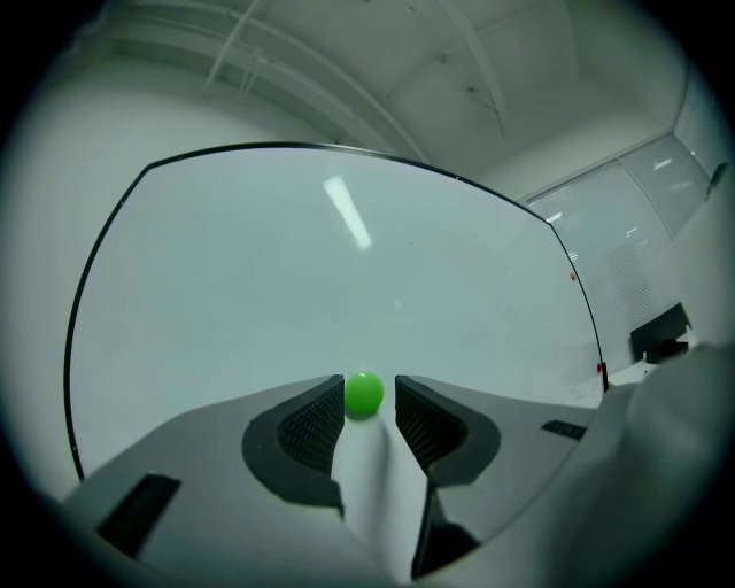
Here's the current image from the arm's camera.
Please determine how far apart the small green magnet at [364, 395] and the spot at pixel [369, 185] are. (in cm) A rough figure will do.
Roughly 24 centimeters
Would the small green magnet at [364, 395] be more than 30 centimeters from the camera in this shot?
No
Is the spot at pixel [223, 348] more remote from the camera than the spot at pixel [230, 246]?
No
